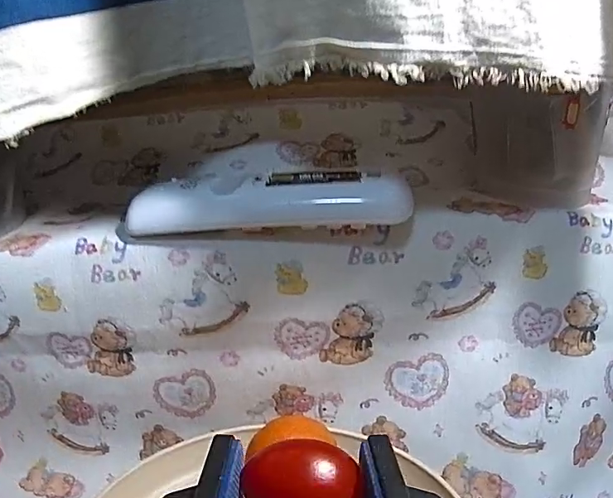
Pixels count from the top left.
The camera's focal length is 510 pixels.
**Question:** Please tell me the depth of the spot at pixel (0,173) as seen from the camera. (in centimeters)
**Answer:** 27.0 centimeters

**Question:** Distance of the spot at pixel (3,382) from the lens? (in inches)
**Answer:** 10.5 inches

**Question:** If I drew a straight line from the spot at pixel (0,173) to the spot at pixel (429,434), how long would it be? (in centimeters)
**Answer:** 30.2 centimeters

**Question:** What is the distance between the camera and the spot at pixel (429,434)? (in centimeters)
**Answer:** 27.3 centimeters

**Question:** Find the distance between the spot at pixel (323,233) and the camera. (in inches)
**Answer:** 9.7 inches

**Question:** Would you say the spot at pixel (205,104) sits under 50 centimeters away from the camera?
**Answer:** yes

